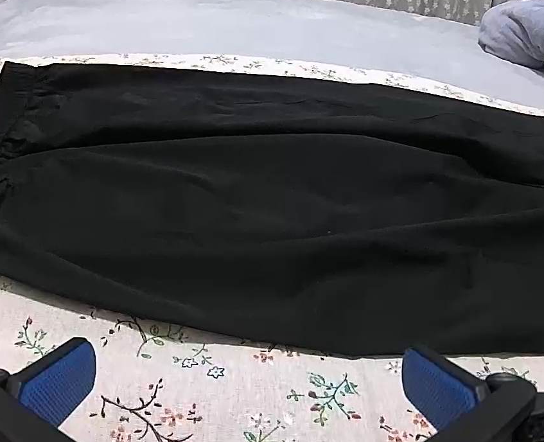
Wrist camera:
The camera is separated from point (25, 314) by twenty-five centimetres.
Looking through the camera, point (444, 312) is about twenty-nine centimetres away.
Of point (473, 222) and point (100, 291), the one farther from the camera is point (473, 222).
